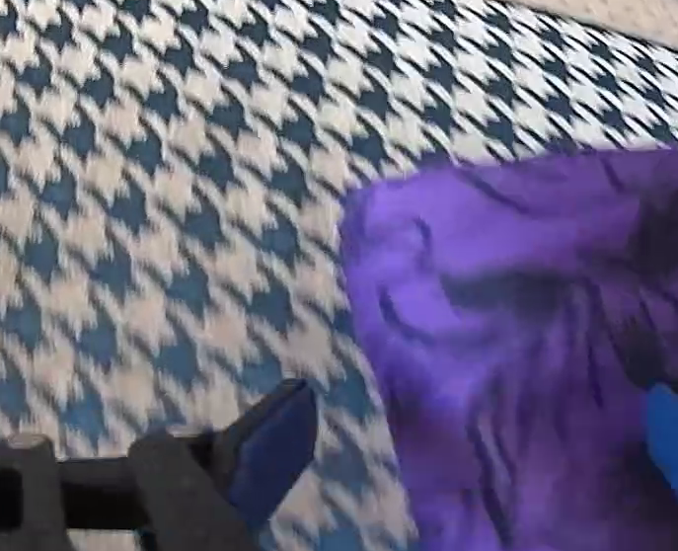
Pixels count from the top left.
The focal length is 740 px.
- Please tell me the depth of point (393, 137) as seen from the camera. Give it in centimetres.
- 26.2 cm
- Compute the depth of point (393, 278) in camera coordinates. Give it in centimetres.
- 18.3 cm
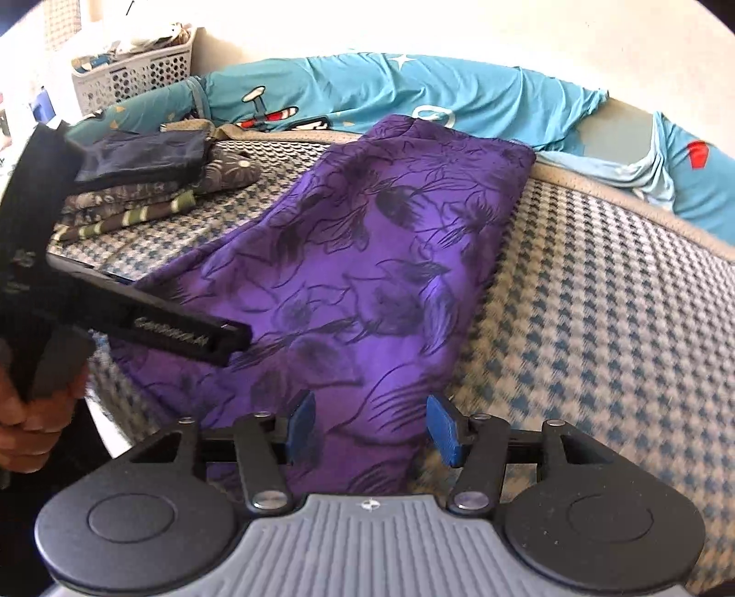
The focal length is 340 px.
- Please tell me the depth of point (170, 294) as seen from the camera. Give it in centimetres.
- 24.9 cm
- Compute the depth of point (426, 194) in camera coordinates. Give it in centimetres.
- 32.8 cm
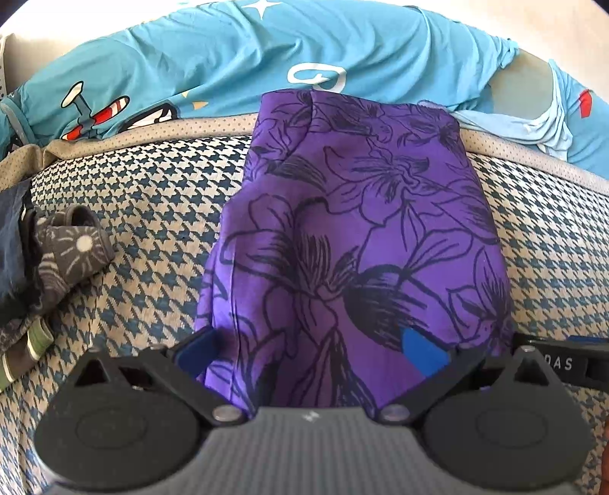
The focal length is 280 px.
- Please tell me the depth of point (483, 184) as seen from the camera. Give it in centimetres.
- 27.8 cm
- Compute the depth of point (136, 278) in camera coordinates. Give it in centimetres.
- 21.1 cm
